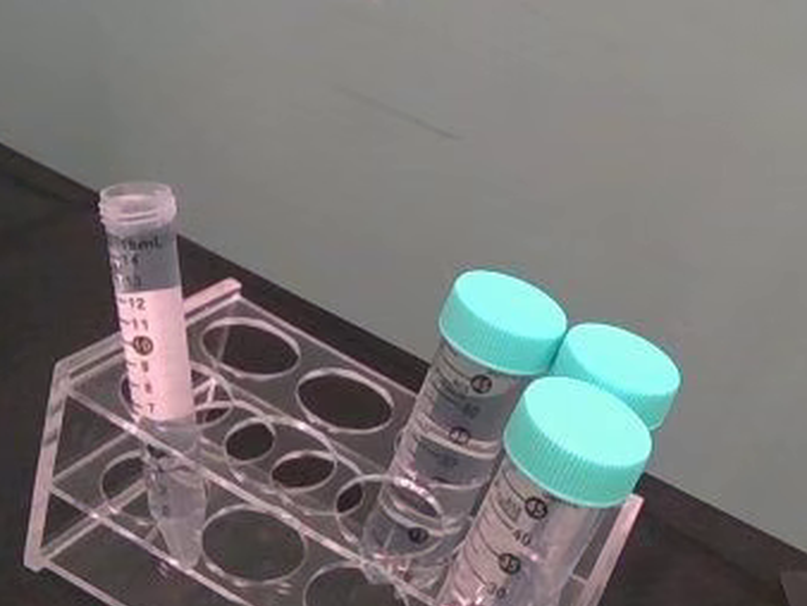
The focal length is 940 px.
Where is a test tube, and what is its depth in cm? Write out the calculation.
Pixel: (137, 213)
Endpoints: (127, 380), (190, 369)
Size in pixels = √((190 − 127)² + (380 − 369)²) = 64 px
True size ≈ 1.7 cm
Distance from the camera = focal length × true size ÷ size in pixels = 940 × 1.7 ÷ 64 = 25.0 cm
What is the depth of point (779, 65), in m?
0.691
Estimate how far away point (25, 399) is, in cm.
34.9
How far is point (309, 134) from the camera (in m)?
0.834
